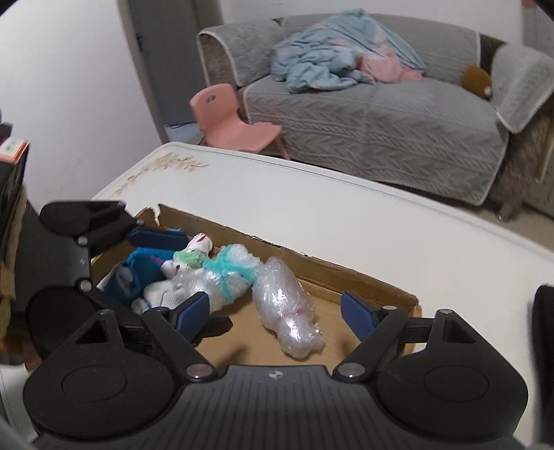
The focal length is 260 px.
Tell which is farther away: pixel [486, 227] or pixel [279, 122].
pixel [279, 122]
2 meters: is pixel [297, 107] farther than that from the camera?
no
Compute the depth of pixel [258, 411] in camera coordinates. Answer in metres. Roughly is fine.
0.04 meters
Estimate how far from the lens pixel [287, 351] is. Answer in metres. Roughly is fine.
0.19 meters
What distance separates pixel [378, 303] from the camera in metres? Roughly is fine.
0.20 meters
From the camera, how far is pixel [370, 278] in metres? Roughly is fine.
0.20 meters
